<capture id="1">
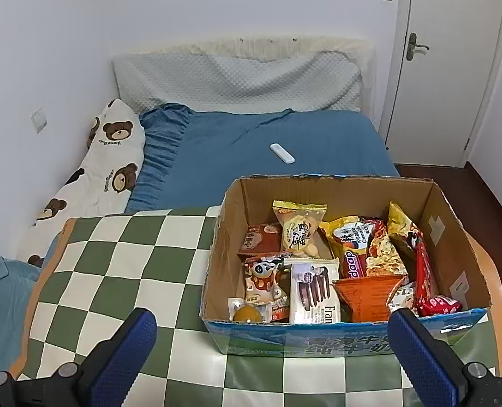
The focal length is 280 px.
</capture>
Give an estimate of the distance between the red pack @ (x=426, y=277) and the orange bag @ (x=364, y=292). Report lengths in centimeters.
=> 12.1
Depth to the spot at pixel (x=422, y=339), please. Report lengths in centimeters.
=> 7.5
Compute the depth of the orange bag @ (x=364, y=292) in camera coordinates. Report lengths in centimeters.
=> 29.0
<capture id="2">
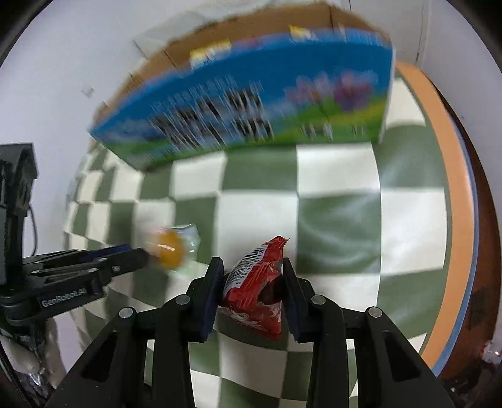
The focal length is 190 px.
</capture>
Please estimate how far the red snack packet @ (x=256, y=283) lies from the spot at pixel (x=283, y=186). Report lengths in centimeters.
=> 12.0
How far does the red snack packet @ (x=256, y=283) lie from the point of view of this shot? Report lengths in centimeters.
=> 8.9
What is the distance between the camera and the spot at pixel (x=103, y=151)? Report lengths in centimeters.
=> 34.3
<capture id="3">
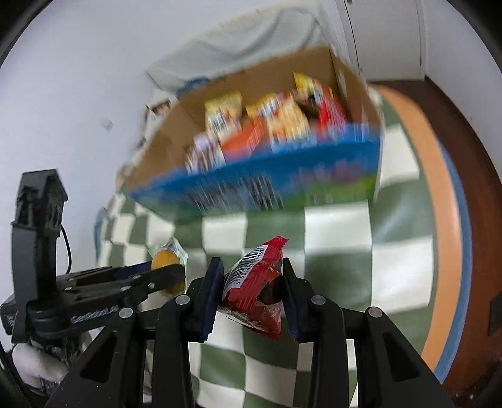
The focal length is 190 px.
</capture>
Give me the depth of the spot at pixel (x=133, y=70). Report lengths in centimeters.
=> 104.3
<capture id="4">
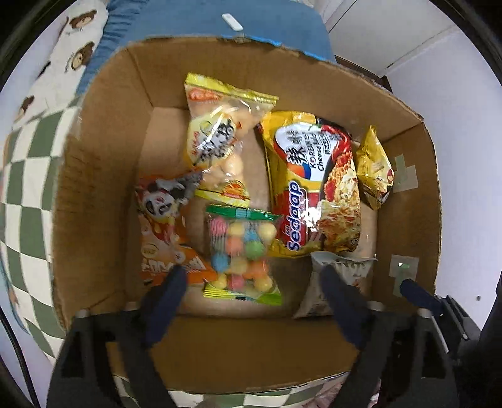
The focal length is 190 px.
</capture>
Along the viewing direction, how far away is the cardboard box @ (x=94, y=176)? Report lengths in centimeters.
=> 11.7
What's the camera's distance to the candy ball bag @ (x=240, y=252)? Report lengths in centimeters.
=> 17.8
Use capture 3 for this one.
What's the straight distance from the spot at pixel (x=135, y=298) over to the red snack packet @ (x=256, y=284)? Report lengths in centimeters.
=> 9.3
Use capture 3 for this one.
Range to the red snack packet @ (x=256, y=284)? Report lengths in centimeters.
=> 8.9
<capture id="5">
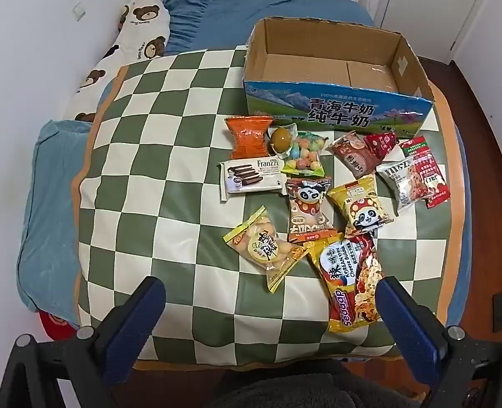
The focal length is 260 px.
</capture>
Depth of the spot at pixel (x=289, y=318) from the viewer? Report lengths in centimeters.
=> 39.3
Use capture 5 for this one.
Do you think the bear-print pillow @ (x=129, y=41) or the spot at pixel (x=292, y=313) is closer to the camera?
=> spot at pixel (x=292, y=313)
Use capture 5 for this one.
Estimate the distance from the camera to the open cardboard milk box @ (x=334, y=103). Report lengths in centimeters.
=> 38.4
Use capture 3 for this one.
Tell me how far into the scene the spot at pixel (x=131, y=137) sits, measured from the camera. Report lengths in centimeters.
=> 110.4
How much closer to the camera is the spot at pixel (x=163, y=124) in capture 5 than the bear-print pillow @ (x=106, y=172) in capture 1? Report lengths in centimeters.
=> 63.5
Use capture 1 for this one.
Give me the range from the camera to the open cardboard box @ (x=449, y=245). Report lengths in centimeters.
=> 33.8
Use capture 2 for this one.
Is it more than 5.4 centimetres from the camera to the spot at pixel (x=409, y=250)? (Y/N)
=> Y
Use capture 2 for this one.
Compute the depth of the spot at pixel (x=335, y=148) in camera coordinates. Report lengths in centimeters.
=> 18.0
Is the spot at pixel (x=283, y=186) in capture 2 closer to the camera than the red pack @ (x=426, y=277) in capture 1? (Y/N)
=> Y
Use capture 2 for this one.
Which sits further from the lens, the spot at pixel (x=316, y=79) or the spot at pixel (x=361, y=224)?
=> spot at pixel (x=361, y=224)
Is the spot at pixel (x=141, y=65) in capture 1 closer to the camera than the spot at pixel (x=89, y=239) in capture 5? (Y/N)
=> N
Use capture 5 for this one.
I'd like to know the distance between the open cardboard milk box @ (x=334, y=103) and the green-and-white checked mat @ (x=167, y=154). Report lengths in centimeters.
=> 32.0
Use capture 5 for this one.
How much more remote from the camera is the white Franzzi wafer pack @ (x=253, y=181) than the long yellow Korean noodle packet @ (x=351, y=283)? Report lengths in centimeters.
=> 6.7
